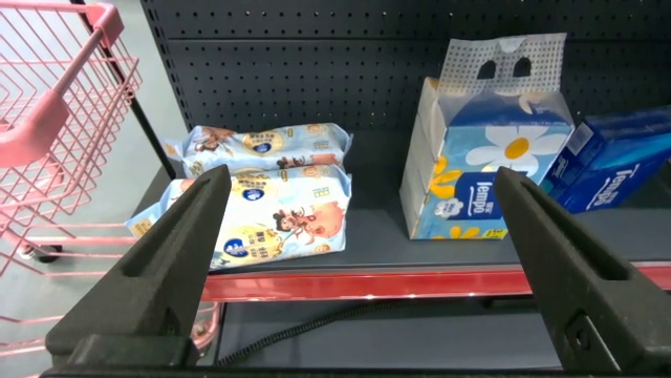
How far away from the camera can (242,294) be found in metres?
0.445

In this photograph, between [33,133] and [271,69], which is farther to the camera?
[271,69]

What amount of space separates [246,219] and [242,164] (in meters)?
0.091

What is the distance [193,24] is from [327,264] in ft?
1.298

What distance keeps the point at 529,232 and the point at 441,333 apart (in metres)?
0.758

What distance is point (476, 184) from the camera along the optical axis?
1.313ft

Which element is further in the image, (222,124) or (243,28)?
(222,124)

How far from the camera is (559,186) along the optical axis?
0.481 metres

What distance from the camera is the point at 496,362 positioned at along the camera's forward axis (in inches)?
29.24

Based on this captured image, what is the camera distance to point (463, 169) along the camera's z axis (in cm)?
38.1

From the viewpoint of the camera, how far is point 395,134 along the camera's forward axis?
63.1 centimetres

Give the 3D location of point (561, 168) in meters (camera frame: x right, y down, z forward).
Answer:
(0.308, -0.029, 0.474)

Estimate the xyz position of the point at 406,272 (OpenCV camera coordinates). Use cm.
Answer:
(9.1, 10.9, 45.4)

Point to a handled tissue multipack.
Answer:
(493,167)

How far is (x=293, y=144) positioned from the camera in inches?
18.21

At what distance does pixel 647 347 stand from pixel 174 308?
0.099 meters

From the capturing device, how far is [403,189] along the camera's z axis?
0.517 meters

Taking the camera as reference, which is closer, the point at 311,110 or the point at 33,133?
the point at 33,133
